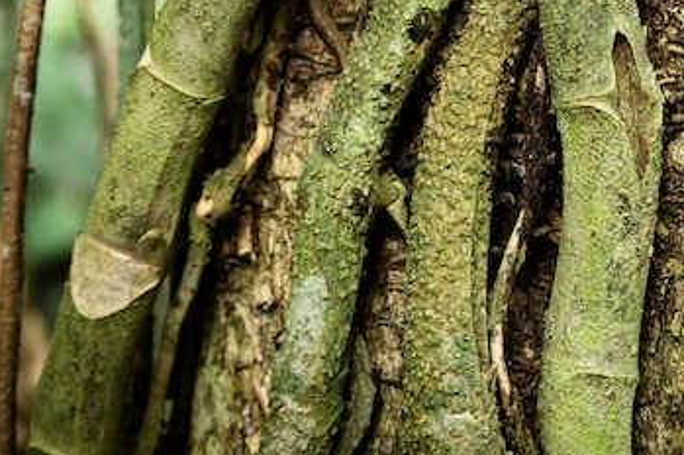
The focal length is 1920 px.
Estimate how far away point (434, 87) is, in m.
0.729
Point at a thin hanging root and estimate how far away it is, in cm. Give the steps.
Location: (502, 306)
Endpoints: (502, 404), (522, 210)
Apparent size = √((522 - 502)² + (404 - 210)²) = 195 px
Actual size ≈ 7.3 cm
Depth = focal length · actual size / apparent size = 1920 · 7.3 / 195 = 71.9 cm
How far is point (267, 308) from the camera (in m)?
0.770
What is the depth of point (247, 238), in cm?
77.7
